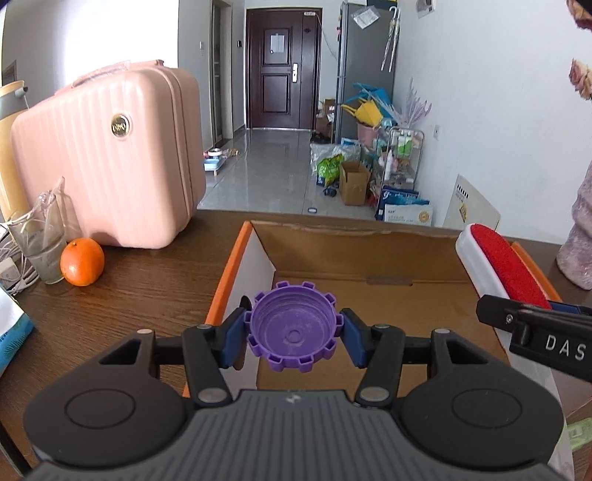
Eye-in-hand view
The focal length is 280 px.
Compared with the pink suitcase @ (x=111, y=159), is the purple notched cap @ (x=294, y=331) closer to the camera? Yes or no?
yes
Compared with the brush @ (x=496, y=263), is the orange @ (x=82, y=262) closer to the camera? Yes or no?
no
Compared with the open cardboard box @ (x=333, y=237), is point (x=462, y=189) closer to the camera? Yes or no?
no
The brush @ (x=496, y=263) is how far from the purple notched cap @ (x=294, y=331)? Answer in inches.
Around 5.7 in.
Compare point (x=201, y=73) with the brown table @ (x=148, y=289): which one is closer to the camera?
The brown table @ (x=148, y=289) is nearer the lens.
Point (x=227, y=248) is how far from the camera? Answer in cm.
Around 35.6 cm.
